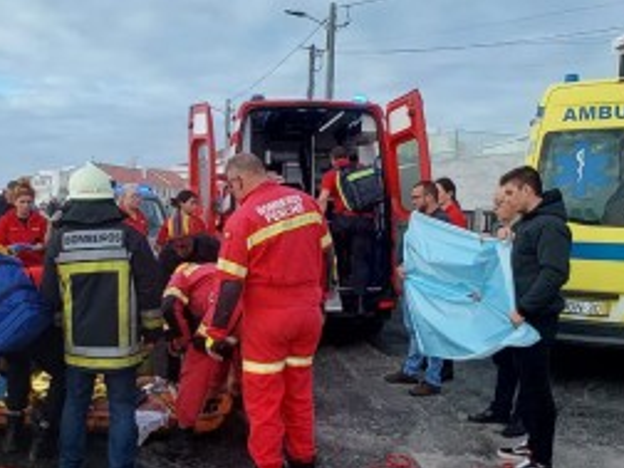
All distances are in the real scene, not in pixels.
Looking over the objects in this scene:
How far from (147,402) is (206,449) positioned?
0.51 meters

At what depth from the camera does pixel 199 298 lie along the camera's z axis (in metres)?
4.93

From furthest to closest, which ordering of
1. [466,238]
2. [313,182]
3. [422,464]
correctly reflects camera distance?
1. [313,182]
2. [466,238]
3. [422,464]

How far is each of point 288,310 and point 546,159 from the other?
3912mm

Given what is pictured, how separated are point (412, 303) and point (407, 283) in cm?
16

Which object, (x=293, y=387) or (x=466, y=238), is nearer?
(x=293, y=387)

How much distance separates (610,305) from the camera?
262 inches

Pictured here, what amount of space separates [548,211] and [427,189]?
6.11 feet

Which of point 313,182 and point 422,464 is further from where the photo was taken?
point 313,182

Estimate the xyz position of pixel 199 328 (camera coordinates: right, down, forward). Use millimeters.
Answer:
(-636, 530, 4562)

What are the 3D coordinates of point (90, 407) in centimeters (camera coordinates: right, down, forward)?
(-129, 101, 471)

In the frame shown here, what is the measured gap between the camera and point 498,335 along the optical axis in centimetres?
562

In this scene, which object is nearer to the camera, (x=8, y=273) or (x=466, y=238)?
(x=8, y=273)

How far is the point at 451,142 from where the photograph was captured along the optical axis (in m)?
27.5

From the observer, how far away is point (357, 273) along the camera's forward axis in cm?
824

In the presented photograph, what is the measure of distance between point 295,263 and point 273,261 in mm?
111

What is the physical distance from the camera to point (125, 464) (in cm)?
421

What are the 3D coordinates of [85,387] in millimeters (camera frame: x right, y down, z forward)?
(-1201, 814, 4283)

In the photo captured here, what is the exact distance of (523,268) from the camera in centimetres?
476

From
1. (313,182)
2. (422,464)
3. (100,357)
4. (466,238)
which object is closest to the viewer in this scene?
(100,357)

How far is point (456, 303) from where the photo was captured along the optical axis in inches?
232

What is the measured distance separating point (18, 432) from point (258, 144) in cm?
538

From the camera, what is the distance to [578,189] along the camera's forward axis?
6.99 metres
